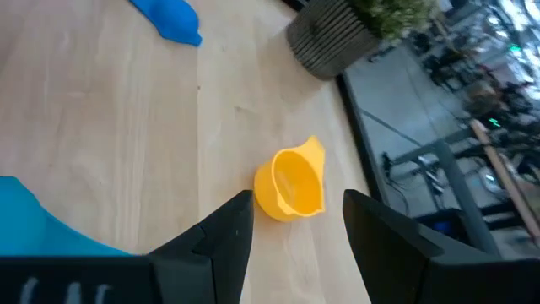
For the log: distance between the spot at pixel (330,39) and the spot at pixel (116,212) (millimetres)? 380 millimetres
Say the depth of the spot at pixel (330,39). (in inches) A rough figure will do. 17 inches
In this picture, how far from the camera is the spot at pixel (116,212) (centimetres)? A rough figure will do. 19 centimetres
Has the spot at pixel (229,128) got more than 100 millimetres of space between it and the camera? Yes
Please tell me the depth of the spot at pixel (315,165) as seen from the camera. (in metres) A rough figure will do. 0.30 metres
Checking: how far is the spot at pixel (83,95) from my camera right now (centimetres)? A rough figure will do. 20 centimetres
